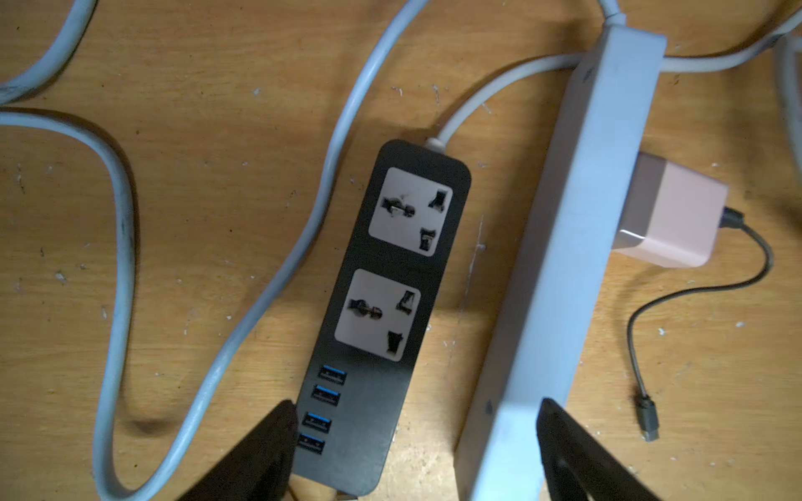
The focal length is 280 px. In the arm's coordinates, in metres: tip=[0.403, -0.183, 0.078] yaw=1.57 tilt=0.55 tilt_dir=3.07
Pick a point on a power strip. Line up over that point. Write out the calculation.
Power strip: at (357, 378)
Going straight down, the gripper lands at: (407, 373)
Offset right in the picture ≈ -0.024 m
Offset up in the picture ≈ -0.002 m
Picture right, in the arm's axes = (cos(yaw), sin(yaw)) = (cos(1.57), sin(1.57)) = (0.001, 1.000)
Picture up, in the arm's axes = (-sin(yaw), cos(yaw)) = (-1.000, 0.001)
Move = offset right × picture right + offset up × picture up = -0.024 × (0.001, 1.000) + (-0.002) × (-1.000, 0.001) = (0.002, -0.024) m
Goal = tip + move = (0.403, -0.183) + (0.002, -0.024) = (0.405, -0.207) m
Distance to move = √(0.002² + (-0.024)²) = 0.024 m
Lined up already (within 0.02 m)? 0.024 ≥ 0.02, so no
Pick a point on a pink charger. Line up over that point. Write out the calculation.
Pink charger: at (675, 202)
Going straight down, the gripper lands at: (407, 373)
Offset right in the picture ≈ 0.123 m
Offset up in the picture ≈ 0.075 m
Picture right, in the arm's axes = (cos(yaw), sin(yaw)) = (cos(1.57), sin(1.57)) = (0.001, 1.000)
Picture up, in the arm's axes = (-sin(yaw), cos(yaw)) = (-1.000, 0.001)
Move = offset right × picture right + offset up × picture up = 0.123 × (0.001, 1.000) + 0.075 × (-1.000, 0.001) = (-0.075, 0.123) m
Goal = tip + move = (0.403, -0.183) + (-0.075, 0.123) = (0.328, -0.060) m
Distance to move = √((-0.075)² + 0.123²) = 0.144 m
Lined up already (within 0.02 m)? 0.144 ≥ 0.02, so no
